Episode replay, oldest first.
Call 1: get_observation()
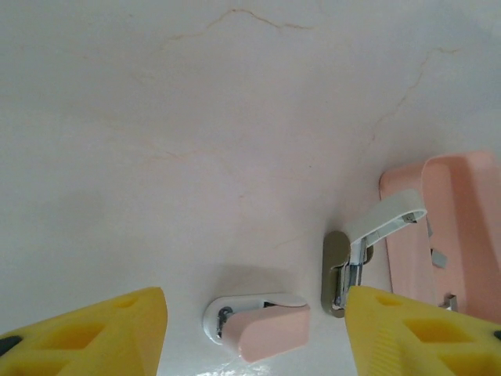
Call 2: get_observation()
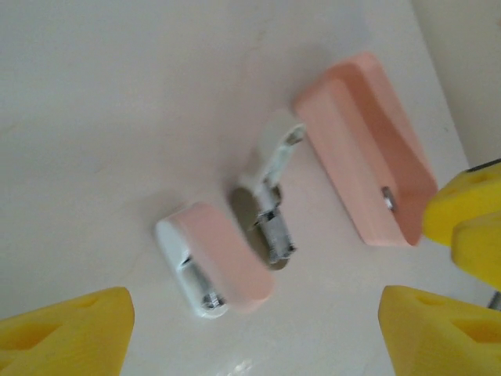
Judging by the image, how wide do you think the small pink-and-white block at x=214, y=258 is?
45 millimetres.

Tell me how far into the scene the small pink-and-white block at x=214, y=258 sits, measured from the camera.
154 millimetres.

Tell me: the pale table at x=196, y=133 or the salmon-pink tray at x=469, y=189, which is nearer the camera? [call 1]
The pale table.

